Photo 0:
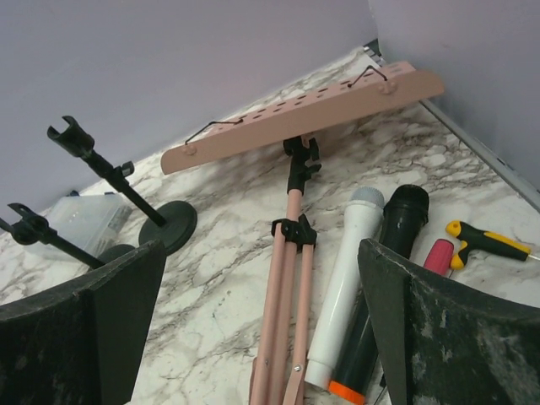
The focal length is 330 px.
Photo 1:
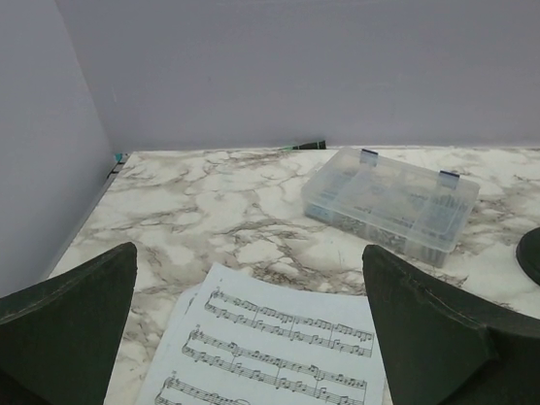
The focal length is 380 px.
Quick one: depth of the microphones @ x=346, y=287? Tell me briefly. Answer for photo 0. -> Around 35.4 centimeters.
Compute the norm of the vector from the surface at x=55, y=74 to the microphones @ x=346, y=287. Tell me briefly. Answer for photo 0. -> Approximately 66.5 centimeters.
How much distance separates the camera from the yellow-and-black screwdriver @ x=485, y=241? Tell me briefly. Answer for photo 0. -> Around 34.1 centimeters.
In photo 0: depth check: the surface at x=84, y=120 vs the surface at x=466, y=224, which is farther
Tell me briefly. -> I'd go with the surface at x=84, y=120.
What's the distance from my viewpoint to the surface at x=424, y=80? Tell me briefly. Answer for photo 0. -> It's 38.6 centimeters away.
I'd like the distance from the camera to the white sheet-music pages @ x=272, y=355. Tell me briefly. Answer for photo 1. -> I'd estimate 37.4 centimeters.
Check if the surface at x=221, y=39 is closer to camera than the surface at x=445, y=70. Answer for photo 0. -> no
